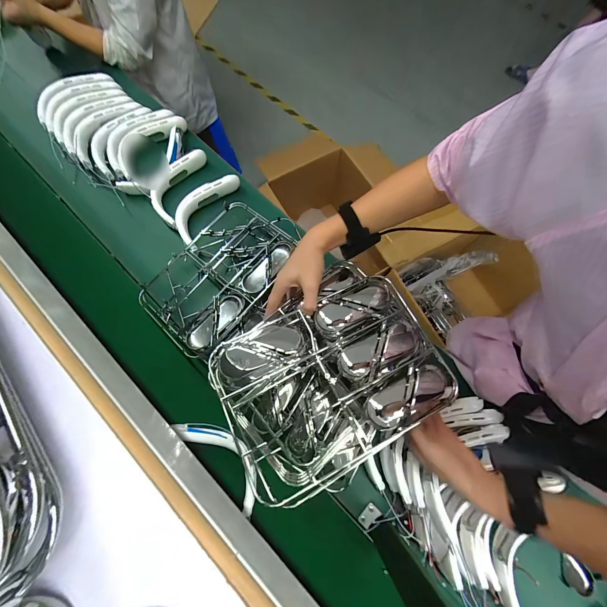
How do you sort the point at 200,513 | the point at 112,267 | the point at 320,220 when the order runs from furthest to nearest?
1. the point at 320,220
2. the point at 112,267
3. the point at 200,513

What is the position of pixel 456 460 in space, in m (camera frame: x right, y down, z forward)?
(0.221, 0.227, 0.401)

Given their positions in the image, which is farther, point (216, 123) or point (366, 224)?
point (216, 123)

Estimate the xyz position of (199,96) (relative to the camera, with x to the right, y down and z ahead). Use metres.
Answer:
(-0.474, -0.946, 1.266)

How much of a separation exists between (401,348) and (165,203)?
2.330 ft

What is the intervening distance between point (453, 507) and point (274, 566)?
450mm

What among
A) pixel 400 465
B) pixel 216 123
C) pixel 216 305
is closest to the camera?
pixel 400 465

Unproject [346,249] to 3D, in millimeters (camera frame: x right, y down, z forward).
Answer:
(74, -91, 468)

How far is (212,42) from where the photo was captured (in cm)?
194.2

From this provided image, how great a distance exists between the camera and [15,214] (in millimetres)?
726

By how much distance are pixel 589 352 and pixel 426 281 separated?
95.3 centimetres

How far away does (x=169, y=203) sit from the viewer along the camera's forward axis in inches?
29.96

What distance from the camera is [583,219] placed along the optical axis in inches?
7.39

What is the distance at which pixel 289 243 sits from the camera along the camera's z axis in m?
0.630

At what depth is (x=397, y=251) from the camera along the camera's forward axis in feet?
3.493

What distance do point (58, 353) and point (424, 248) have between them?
113.4 centimetres

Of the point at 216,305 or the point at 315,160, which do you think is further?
the point at 315,160

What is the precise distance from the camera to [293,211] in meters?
1.564

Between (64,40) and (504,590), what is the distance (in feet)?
5.823

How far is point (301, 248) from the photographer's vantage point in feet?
1.416

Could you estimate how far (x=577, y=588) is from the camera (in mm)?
515

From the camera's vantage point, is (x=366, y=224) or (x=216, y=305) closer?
(x=366, y=224)

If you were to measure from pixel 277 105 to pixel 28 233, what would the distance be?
1931 mm
